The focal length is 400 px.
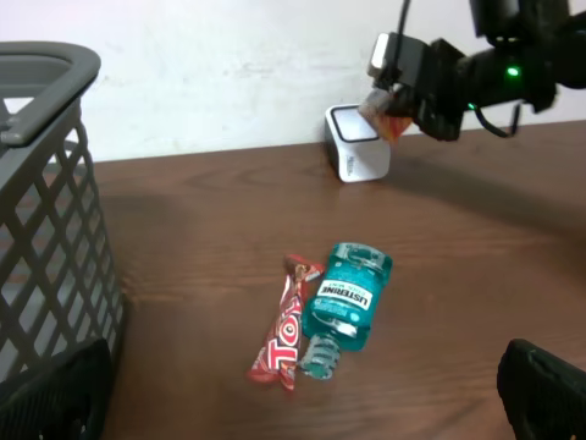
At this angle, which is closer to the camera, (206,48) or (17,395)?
(17,395)

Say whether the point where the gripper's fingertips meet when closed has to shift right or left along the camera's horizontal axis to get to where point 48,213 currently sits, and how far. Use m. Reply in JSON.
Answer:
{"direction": "left", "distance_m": 0.152}

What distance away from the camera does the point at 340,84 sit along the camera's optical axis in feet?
2.309

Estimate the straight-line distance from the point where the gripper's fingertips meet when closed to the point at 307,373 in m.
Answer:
0.308

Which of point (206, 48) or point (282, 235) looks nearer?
point (282, 235)

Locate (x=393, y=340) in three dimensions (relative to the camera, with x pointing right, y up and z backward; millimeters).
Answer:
(109, -130, -424)

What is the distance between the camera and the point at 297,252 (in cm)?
52.8

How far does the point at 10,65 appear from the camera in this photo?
0.292m

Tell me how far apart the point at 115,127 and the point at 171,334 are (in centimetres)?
41.2

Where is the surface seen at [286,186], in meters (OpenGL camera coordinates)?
(-0.011, 0.054, -0.647)

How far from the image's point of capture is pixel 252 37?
2.075 feet

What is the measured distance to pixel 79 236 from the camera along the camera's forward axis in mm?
295

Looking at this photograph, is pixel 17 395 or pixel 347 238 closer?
pixel 17 395

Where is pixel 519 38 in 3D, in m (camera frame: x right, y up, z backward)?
(0.207, 0.166, -0.354)

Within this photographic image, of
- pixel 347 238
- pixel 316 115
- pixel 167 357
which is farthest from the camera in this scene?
pixel 316 115

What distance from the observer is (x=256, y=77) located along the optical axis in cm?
67.2

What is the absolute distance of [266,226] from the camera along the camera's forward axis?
568 mm

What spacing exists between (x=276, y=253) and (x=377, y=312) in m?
0.153

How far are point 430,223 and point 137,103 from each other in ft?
1.666

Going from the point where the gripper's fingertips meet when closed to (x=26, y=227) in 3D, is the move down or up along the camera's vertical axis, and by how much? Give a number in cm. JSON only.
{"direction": "up", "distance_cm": 3.0}

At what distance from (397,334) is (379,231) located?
0.170 metres

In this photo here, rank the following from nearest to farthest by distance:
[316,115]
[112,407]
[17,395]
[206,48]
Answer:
[17,395], [112,407], [206,48], [316,115]

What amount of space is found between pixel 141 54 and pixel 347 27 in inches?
13.09

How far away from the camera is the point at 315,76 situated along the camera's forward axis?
687 mm

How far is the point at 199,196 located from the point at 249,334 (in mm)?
272

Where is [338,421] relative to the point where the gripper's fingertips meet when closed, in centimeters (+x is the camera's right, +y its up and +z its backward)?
(4.0, -14.9, -26.4)

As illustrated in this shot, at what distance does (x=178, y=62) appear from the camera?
2.087ft
